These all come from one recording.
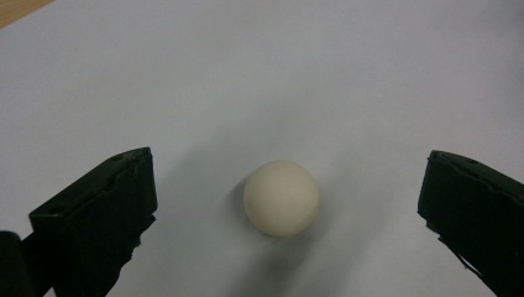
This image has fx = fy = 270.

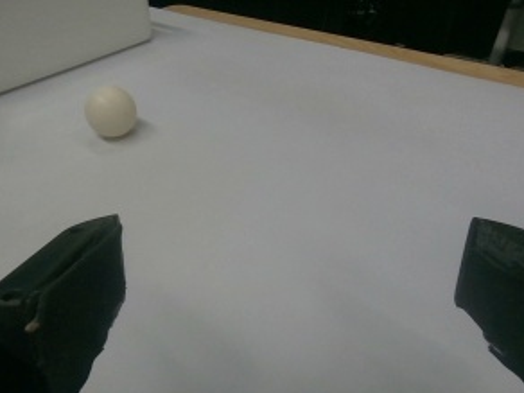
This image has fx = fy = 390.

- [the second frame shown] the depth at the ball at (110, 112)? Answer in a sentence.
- The camera is 11.7 inches from the ball at (110, 112).
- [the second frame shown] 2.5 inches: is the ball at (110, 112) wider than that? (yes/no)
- no
